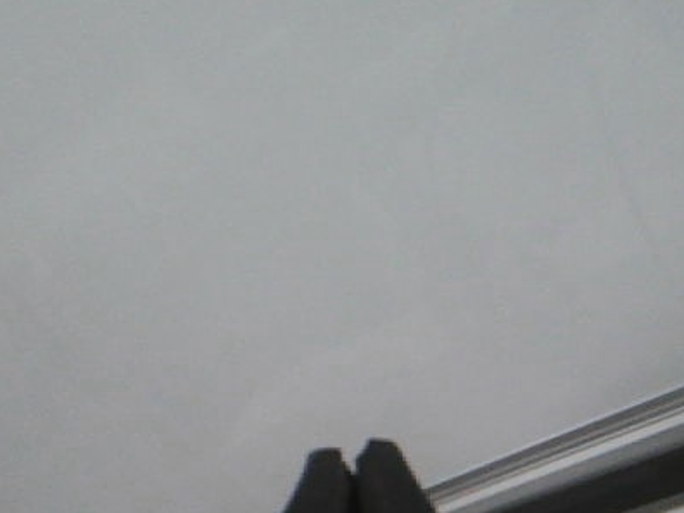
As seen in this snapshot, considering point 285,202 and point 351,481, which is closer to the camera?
point 351,481

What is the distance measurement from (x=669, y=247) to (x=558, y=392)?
6.5 cm

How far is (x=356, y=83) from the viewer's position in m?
0.25

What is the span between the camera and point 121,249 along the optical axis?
0.998 ft

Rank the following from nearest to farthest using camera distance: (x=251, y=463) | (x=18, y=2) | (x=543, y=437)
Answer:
1. (x=18, y=2)
2. (x=543, y=437)
3. (x=251, y=463)

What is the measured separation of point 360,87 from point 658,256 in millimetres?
101

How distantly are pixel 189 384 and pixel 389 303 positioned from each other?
94mm

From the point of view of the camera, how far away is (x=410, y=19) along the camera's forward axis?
0.769 ft

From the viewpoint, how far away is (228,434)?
13.28 inches

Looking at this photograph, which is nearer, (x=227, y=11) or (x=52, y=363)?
(x=227, y=11)

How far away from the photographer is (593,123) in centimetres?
23.4

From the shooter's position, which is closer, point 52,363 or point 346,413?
point 346,413

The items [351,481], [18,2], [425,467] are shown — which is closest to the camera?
[351,481]

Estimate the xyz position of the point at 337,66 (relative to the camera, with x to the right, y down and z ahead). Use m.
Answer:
(-0.001, -0.055, 0.247)

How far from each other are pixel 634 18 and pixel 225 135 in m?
0.12

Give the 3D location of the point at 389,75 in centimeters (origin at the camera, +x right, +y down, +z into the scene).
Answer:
(1.4, -5.2, 24.4)

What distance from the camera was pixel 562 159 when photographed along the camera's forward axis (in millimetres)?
242

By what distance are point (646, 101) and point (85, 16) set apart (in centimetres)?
16.6

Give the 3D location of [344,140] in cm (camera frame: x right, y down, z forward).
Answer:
(0.1, -3.5, 25.8)

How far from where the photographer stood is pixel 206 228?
0.29 metres

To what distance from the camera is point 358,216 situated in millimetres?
270

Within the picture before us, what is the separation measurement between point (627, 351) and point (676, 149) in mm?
71

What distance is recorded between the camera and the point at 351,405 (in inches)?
12.27
